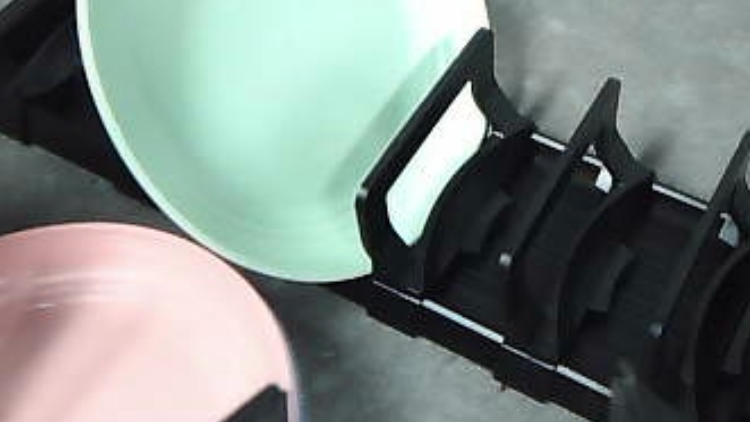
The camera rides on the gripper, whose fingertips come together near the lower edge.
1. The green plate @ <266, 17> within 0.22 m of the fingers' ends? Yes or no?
No
